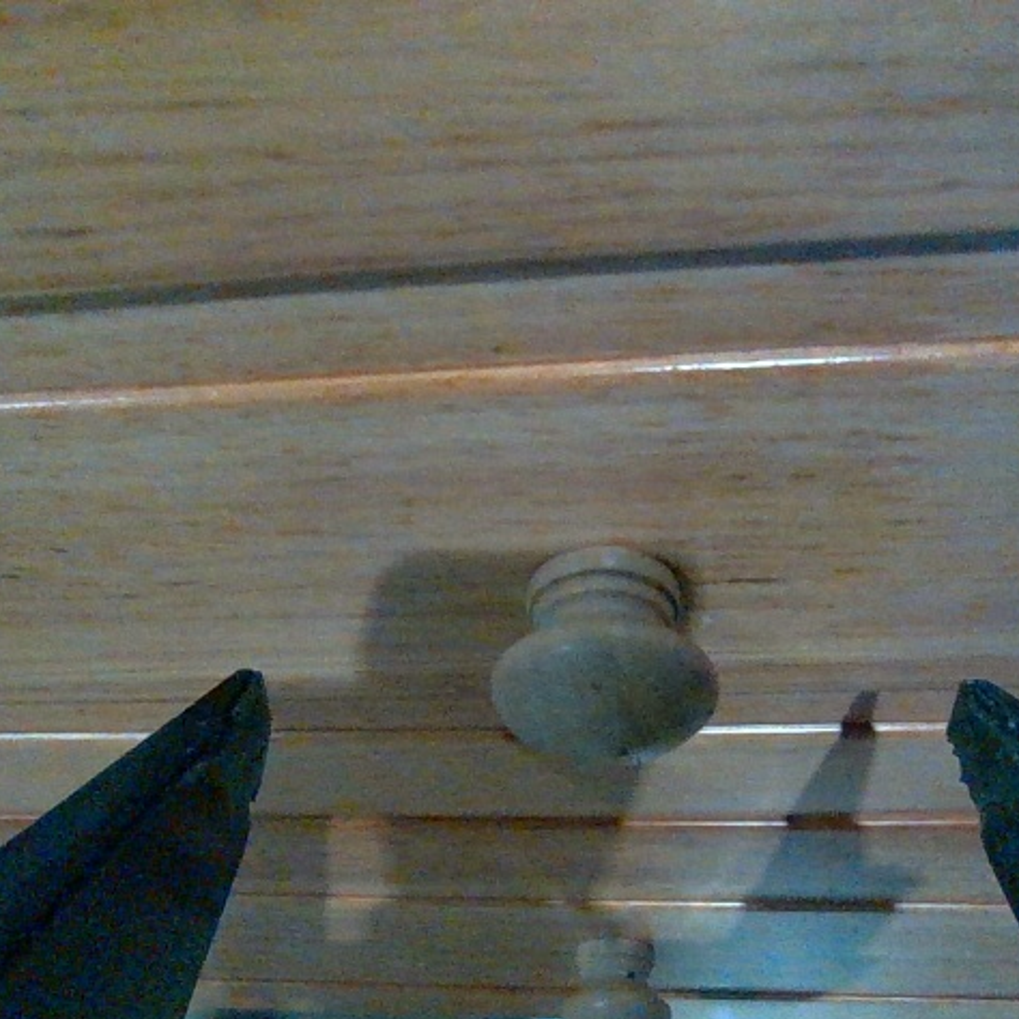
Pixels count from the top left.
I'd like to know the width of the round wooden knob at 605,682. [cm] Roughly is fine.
about 2 centimeters
